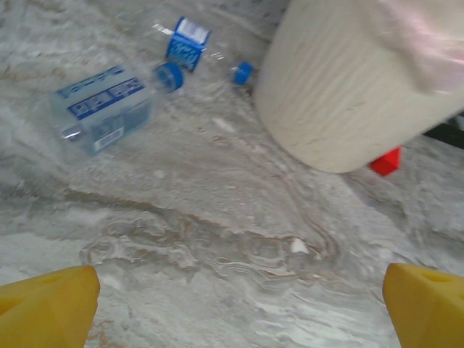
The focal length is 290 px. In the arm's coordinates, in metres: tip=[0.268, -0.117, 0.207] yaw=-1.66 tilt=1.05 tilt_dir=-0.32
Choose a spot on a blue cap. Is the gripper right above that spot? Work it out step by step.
Blue cap: pixel (170, 74)
Going straight down, the gripper lands at: (156, 323)
Offset right in the picture: about -0.030 m (measured in the arm's xy plane; from this camera angle, the point appears right of the landing spot)
Offset up in the picture: about 0.250 m
Picture right, in the arm's axes = (cos(yaw), sin(yaw)) = (cos(-1.66), sin(-1.66)) = (-0.089, -0.996)
Picture up, in the arm's axes = (-sin(yaw), cos(yaw)) = (0.996, -0.089)
Move = offset right * picture right + offset up * picture up = -0.030 * (-0.089, -0.996) + 0.250 * (0.996, -0.089) = (0.252, 0.008) m
New position = tip + move = (0.268, -0.117) + (0.252, 0.008) = (0.520, -0.109) m
Length of the move = sqrt(0.252^2 + 0.008^2) = 0.252 m
Lined up (within 0.02 m)? 0.252 >= 0.02, so no
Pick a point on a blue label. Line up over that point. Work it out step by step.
Blue label: pixel (96, 103)
Going straight down, the gripper lands at: (156, 323)
Offset right in the picture: about -0.089 m
Offset up in the picture: about 0.170 m
Picture right, in the arm's axes = (cos(yaw), sin(yaw)) = (cos(-1.66), sin(-1.66)) = (-0.089, -0.996)
Picture up, in the arm's axes = (-sin(yaw), cos(yaw)) = (0.996, -0.089)
Move = offset right * picture right + offset up * picture up = -0.089 * (-0.089, -0.996) + 0.170 * (0.996, -0.089) = (0.177, 0.074) m
New position = tip + move = (0.268, -0.117) + (0.177, 0.074) = (0.445, -0.043) m
Length of the move = sqrt(0.177^2 + 0.074^2) = 0.192 m
Lined up before the move (within 0.02 m)? 0.192 >= 0.02, so no
